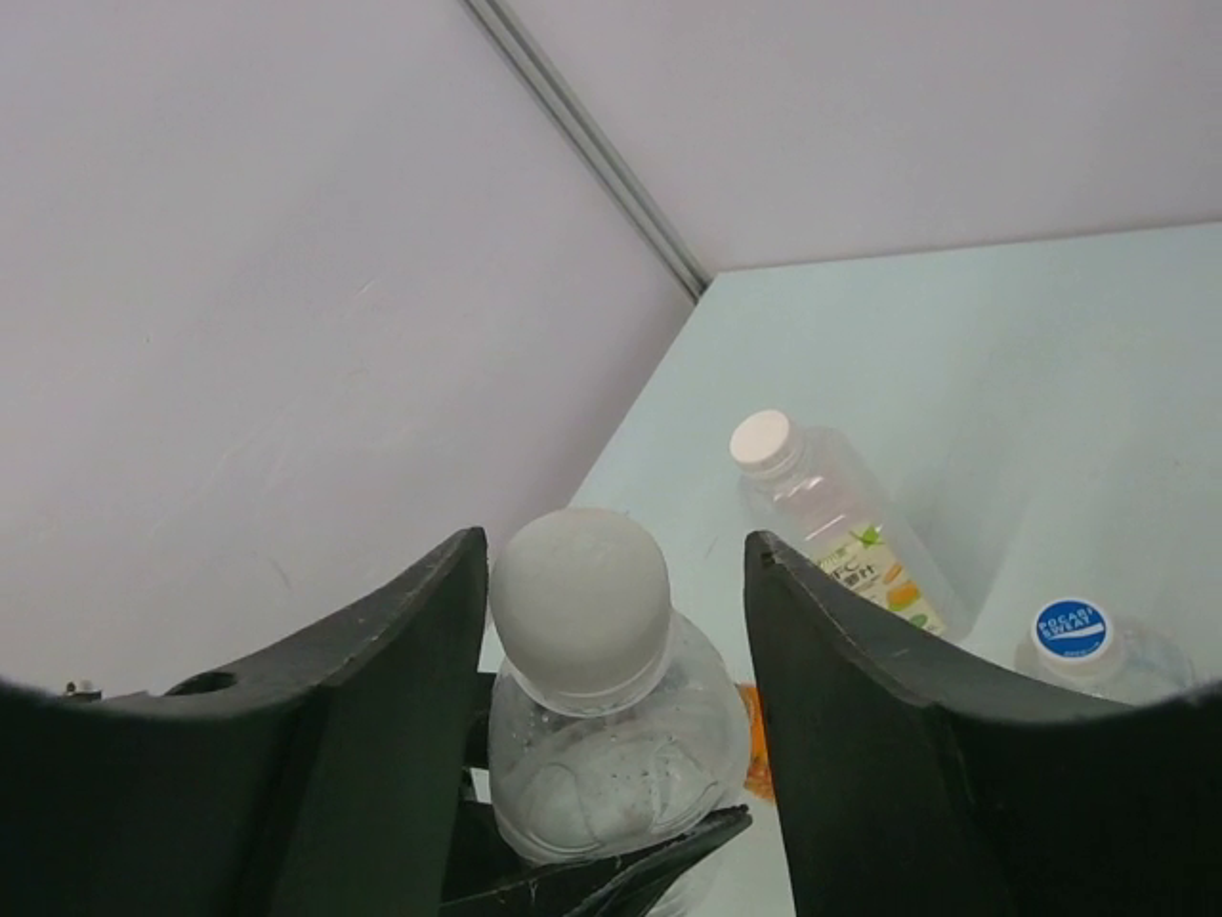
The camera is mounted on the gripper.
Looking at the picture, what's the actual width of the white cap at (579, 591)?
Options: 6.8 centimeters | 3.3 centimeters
3.3 centimeters
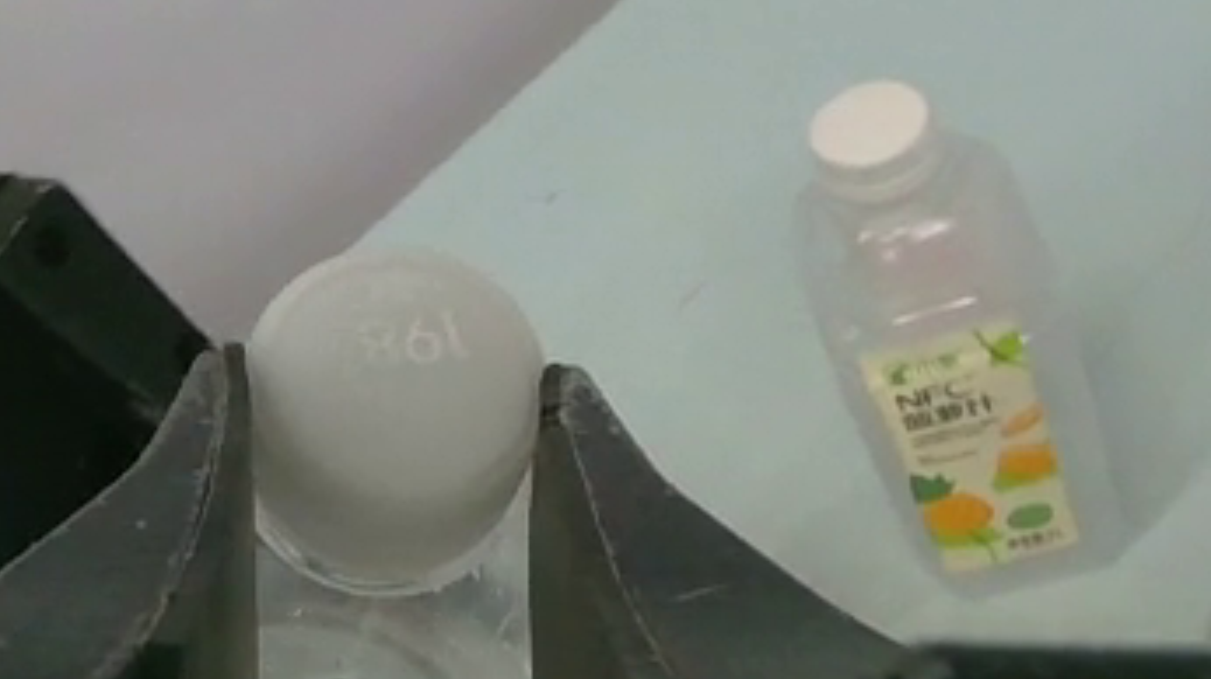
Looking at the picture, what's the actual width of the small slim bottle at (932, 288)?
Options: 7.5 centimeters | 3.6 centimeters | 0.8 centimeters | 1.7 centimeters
7.5 centimeters
